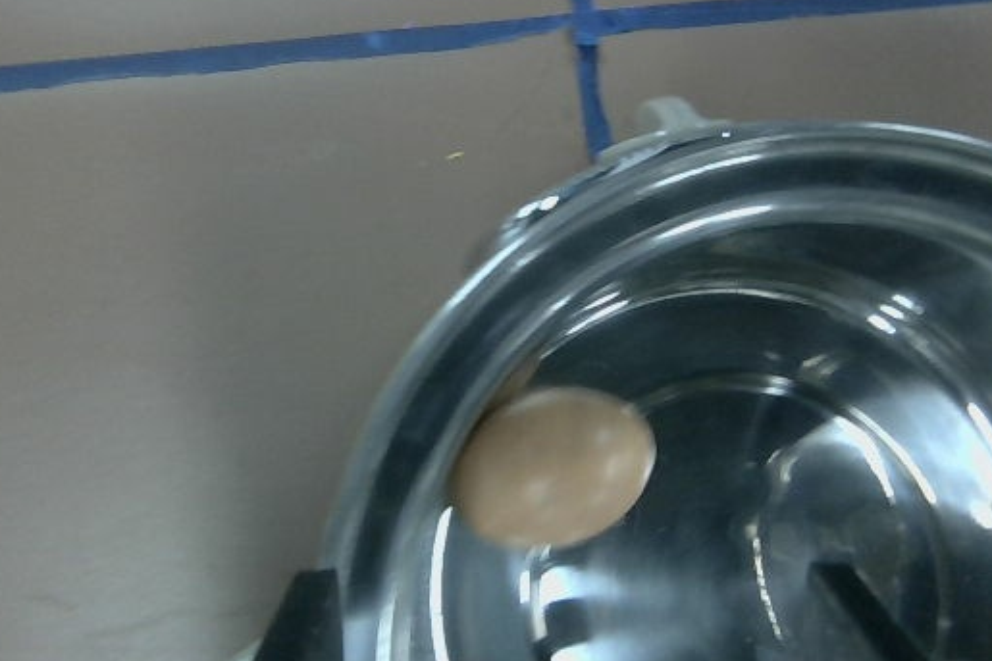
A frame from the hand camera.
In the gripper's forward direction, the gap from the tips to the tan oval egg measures 6.4 cm.
